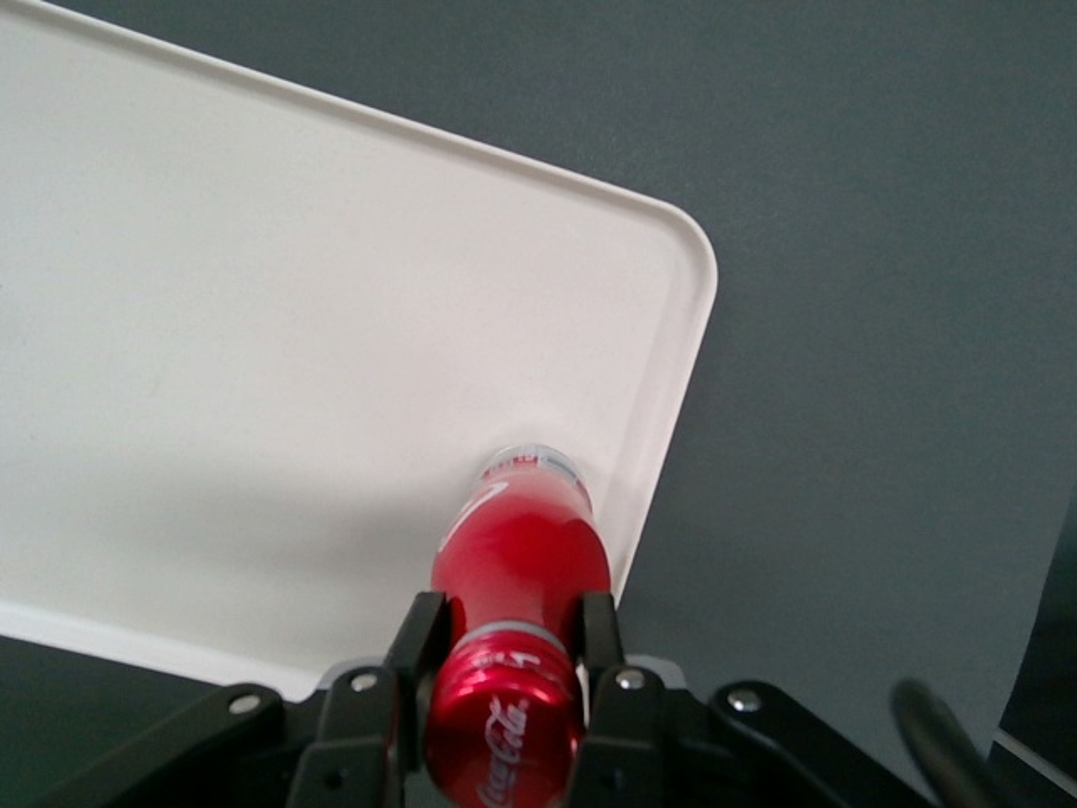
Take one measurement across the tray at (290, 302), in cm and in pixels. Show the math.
Real span ≈ 26.8 cm
Opposite edges: (194, 675), (370, 109)
Span in the image = √((370 - 194)² + (675 - 109)²) = 593 px
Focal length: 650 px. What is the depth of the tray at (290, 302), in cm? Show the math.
Distance from the camera = focal length × real span / span in the image = 650 × 26.8 / 593 = 29.4 cm
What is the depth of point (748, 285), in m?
0.302
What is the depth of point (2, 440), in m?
0.279
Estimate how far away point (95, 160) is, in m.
0.272
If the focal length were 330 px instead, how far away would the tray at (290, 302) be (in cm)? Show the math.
Distance from the camera = focal length × real span / span in the image = 330 × 26.8 / 593 = 14.9 cm
